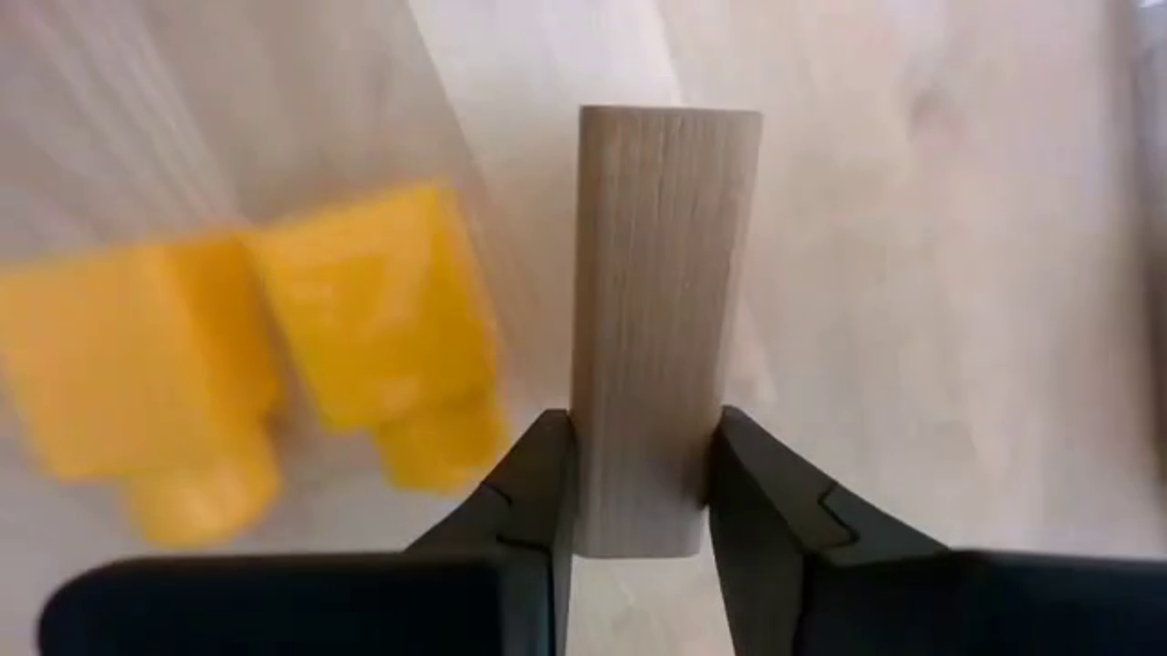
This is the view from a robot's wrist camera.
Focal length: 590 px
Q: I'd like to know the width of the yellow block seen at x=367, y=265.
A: approximately 3.2 cm
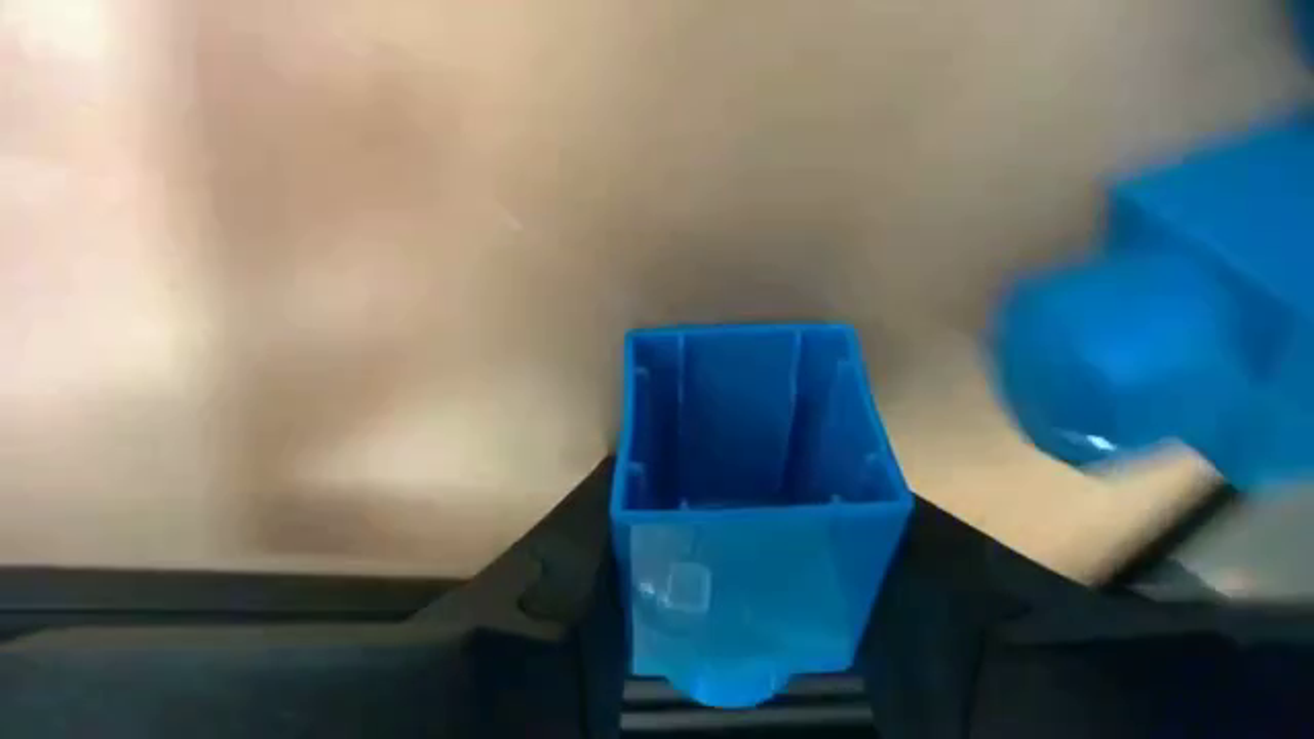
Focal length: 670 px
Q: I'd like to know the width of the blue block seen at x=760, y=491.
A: approximately 3.2 cm
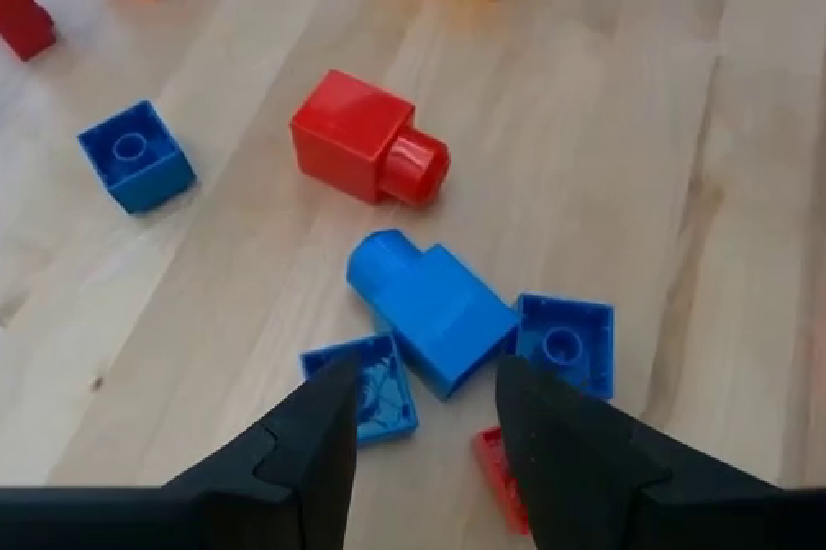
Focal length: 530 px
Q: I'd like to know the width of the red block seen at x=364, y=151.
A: approximately 4.1 cm
